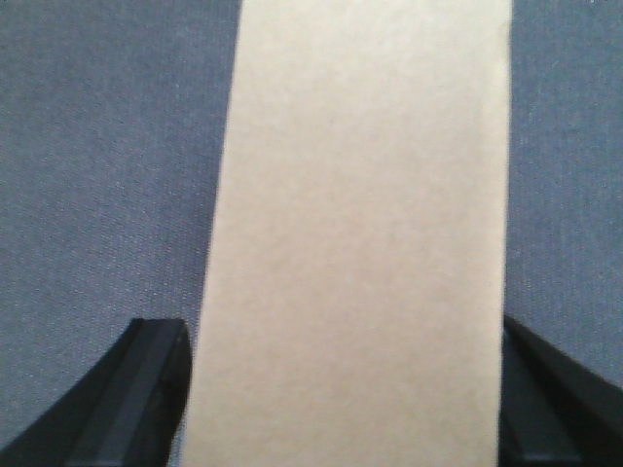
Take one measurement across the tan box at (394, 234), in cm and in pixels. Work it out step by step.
True span ≈ 4.5 cm
Endpoints: (213, 229), (504, 238)
Span in pixels = √((504 − 213)² + (238 − 229)²) = 291 px
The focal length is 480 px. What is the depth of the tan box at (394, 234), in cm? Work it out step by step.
Distance from the camera = focal length × true span ÷ span in pixels = 480 × 4.5 ÷ 291 = 7.4 cm
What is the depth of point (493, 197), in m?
0.074
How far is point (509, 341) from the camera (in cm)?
9.0
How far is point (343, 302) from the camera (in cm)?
7.3
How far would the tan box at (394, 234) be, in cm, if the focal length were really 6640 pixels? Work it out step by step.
Distance from the camera = focal length × true span ÷ span in pixels = 6640 × 4.5 ÷ 291 = 102.7 cm
